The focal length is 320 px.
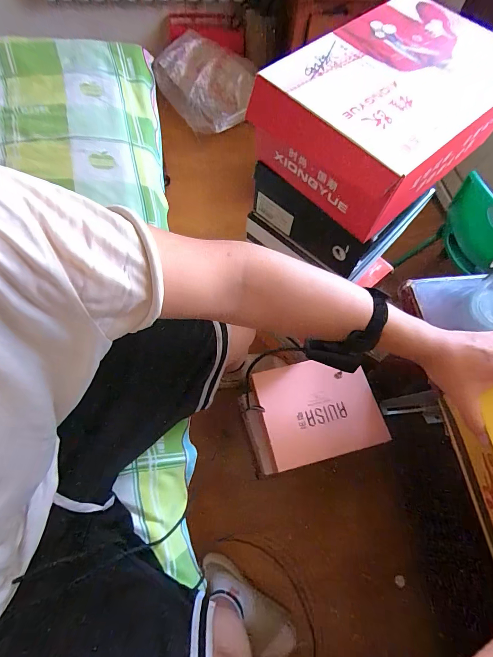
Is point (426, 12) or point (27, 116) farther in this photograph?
point (27, 116)

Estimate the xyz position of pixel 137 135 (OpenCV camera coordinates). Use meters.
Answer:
(-0.308, -0.544, 0.910)

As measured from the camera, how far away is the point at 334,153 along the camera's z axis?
39.2 centimetres

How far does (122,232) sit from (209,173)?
145.8cm

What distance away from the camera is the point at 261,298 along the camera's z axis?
11.72 inches

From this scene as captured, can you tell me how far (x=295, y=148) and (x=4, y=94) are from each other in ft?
3.065

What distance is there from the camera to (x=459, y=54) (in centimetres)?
43.3

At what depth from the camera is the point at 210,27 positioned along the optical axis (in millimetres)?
1428

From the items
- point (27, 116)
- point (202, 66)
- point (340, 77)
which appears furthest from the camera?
point (202, 66)

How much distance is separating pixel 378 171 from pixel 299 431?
618mm

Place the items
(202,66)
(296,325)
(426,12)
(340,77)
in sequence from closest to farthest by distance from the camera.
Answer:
1. (296,325)
2. (340,77)
3. (426,12)
4. (202,66)

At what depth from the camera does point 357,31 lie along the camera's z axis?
0.437m

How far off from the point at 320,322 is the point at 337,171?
21.1cm

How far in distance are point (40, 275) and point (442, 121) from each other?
454 millimetres

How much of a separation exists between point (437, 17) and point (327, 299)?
1.562 feet

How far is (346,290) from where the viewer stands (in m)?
0.335

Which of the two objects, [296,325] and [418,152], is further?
[418,152]

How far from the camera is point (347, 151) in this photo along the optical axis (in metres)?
0.375

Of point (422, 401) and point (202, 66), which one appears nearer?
point (422, 401)

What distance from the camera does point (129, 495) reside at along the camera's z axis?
531 mm

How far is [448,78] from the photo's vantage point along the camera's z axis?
412mm

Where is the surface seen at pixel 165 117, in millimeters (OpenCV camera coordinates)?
(-365, -956, 1464)

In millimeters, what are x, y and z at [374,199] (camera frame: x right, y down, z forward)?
(153, -154, 386)
